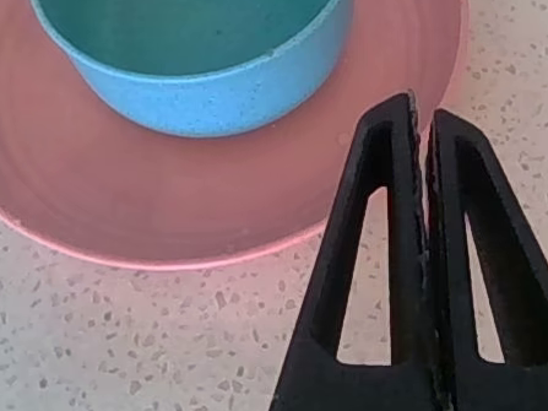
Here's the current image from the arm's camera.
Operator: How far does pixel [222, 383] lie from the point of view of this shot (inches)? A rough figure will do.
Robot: ~9 in
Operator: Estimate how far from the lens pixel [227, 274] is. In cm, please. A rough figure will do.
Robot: ~24 cm
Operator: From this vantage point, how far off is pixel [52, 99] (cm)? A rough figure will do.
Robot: ~26 cm
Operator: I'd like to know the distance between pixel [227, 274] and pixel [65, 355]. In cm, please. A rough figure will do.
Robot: ~5 cm
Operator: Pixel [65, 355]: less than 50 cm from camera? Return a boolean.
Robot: True
